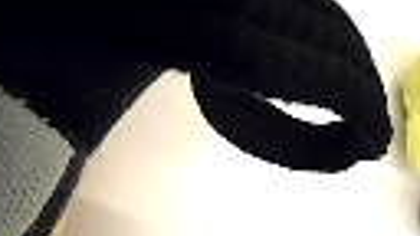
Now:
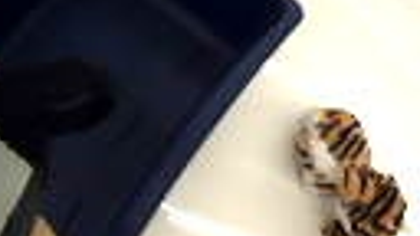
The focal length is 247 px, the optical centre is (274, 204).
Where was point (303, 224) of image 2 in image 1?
out of view
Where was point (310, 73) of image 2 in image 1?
out of view
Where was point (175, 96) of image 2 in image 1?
out of view
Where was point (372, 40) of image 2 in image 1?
out of view
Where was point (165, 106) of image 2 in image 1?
out of view
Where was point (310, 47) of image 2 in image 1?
out of view
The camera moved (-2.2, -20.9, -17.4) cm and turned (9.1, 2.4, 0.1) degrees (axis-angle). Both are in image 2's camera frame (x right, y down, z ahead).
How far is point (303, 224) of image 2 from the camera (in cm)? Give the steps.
Same point in image 1: out of view, so can't triangulate
Depth: about 27.4 cm
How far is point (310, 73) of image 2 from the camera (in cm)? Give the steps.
Same point in image 1: out of view, so can't triangulate
Depth: about 26.6 cm
